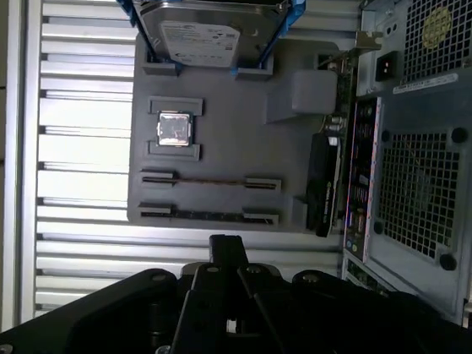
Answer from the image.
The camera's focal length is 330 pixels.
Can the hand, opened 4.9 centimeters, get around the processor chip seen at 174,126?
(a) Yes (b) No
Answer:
(a)
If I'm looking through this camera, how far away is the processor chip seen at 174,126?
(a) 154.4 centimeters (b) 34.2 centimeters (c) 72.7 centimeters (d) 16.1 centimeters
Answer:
(b)
